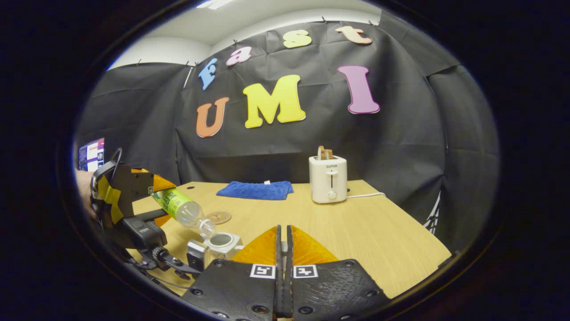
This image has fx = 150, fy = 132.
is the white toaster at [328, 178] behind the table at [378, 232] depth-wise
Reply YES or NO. YES.
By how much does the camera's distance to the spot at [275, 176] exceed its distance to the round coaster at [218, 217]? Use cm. 39.4
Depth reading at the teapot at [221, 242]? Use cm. 21.5
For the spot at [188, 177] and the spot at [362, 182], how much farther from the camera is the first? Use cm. 43.8
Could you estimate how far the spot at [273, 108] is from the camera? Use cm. 74.0
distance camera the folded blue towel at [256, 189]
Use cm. 69.1
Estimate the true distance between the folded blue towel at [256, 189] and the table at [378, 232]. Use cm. 55.8
